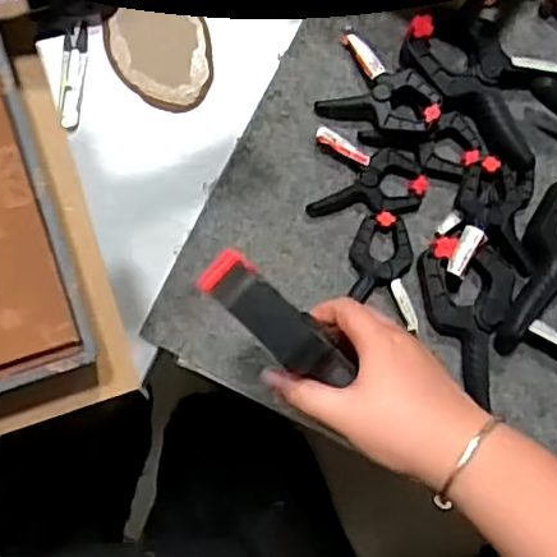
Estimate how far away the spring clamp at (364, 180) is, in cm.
66.8
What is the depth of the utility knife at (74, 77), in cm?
65.6
